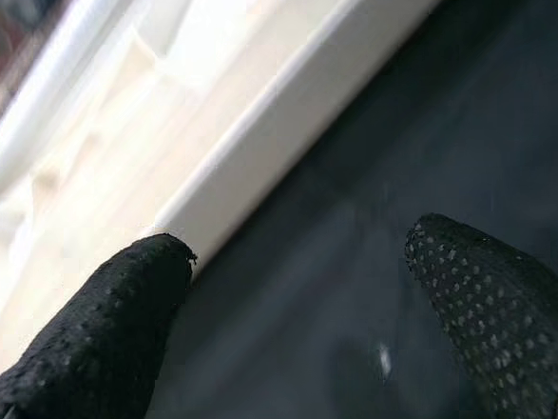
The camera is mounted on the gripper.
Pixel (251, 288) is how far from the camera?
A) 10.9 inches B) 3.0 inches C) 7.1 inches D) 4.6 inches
C) 7.1 inches
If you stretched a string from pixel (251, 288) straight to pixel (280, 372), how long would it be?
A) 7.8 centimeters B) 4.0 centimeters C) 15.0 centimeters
B) 4.0 centimeters
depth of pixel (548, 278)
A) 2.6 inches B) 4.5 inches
A) 2.6 inches
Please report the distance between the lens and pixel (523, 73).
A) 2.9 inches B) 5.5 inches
B) 5.5 inches
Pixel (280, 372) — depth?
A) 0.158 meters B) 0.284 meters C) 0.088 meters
A) 0.158 meters
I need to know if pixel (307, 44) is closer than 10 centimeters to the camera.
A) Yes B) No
B) No
